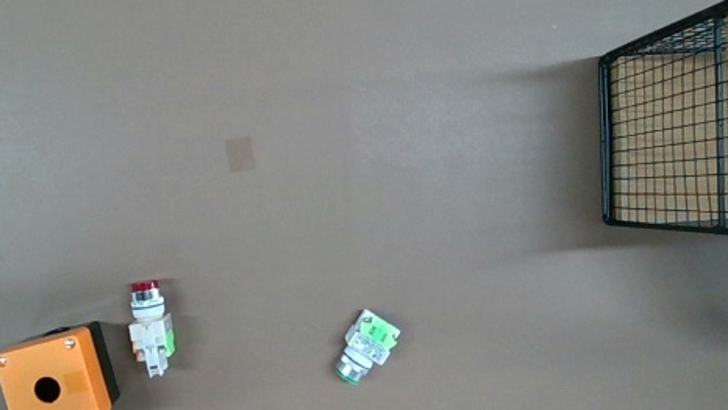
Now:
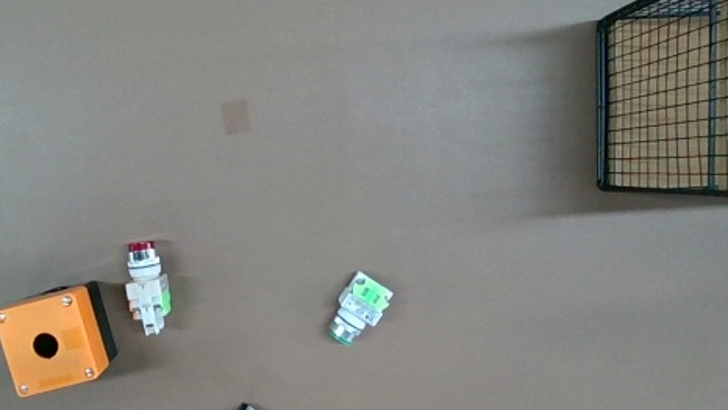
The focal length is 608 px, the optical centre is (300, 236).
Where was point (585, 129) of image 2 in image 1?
[589, 164]
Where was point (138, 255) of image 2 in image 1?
[141, 296]
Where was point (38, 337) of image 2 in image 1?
[39, 381]
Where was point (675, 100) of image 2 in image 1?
[682, 138]
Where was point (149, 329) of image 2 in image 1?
[152, 370]
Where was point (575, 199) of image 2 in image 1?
[581, 234]
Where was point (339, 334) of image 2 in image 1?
[346, 373]
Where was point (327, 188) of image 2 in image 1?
[332, 225]
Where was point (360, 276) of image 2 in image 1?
[366, 314]
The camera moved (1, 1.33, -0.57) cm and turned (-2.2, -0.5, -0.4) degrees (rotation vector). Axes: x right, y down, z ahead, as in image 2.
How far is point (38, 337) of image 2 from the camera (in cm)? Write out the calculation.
Same point in image 1: (39, 381)
Lens distortion: small
With the camera's turn undone = (39, 381) rotated by (2.2, 0.5, 0.4) degrees = (46, 354)
Disparity in y = 354 − 337 = 17 px
Pixels from centre = 354 − 236 = 118 px
Depth = (focal length × move down − pixels from centre × move ahead) / disparity = (608 × 1.33 − 118 × (-0.57)) / 17 = (808.64 − (-67.26)) / 17 = 875.9 / 17 = 51.5 cm
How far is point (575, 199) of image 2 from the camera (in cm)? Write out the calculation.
Same point in image 1: (581, 234)
Lens distortion: small
With the camera's turn undone = (581, 234) rotated by (2.2, 0.5, 0.4) degrees = (588, 213)
Disparity in y = 213 − 199 = 14 px
Pixels from centre = 213 − 236 = -23 px
Depth = (focal length × move down − pixels from centre × move ahead) / disparity = (608 × 1.33 − (-23) × (-0.57)) / 14 = (808.64 − 13.11) / 14 = 795.53 / 14 = 56.8 cm
